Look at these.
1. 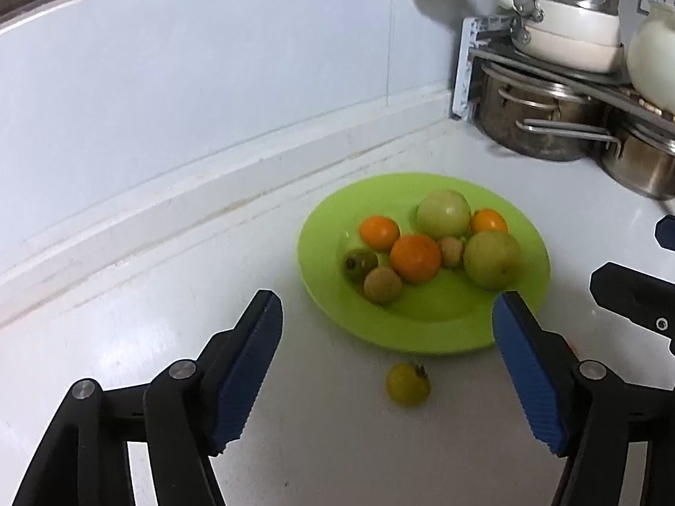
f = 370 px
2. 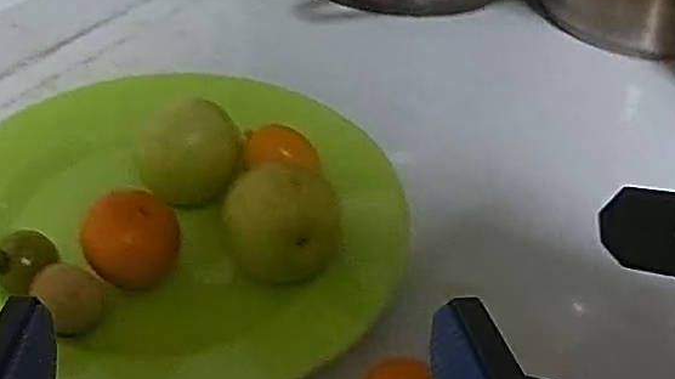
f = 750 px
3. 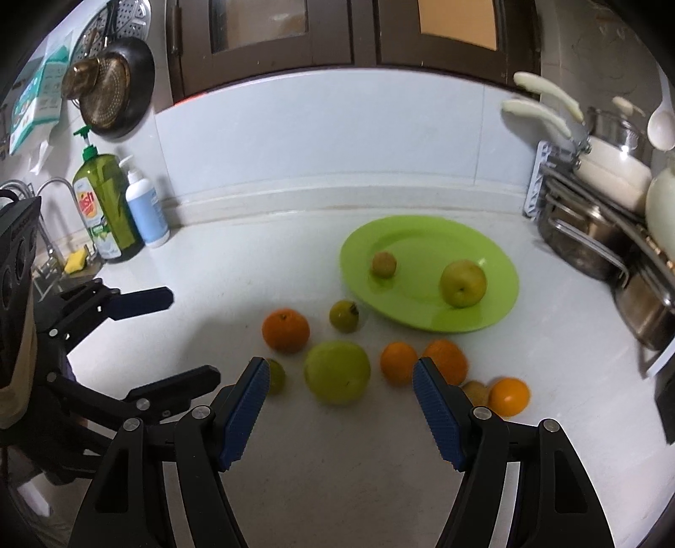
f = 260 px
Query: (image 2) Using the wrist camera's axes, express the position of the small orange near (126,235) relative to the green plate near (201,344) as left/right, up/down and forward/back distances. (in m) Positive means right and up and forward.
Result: (-0.029, 0.040, 0.011)
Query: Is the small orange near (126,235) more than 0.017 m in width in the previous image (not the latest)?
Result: Yes
